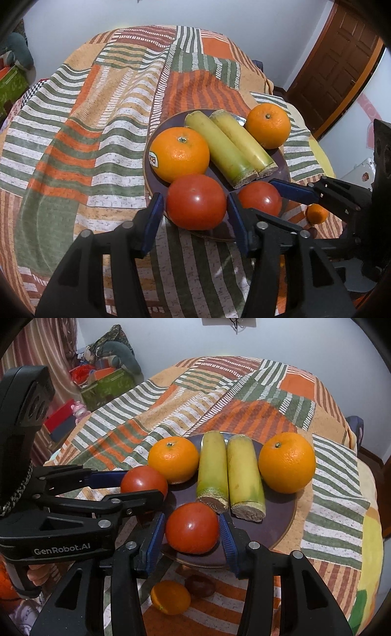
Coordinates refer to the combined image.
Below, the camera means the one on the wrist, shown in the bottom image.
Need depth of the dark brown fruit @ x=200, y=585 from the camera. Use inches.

Approximately 4 inches.

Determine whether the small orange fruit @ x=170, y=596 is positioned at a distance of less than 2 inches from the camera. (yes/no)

no

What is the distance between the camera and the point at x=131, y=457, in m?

The point at x=131, y=457 sits about 0.22 meters away.

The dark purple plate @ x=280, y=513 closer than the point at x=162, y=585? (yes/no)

no

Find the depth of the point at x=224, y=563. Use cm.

The point at x=224, y=563 sits about 11 centimeters away.

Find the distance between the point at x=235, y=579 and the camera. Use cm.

Depth: 11 centimeters.

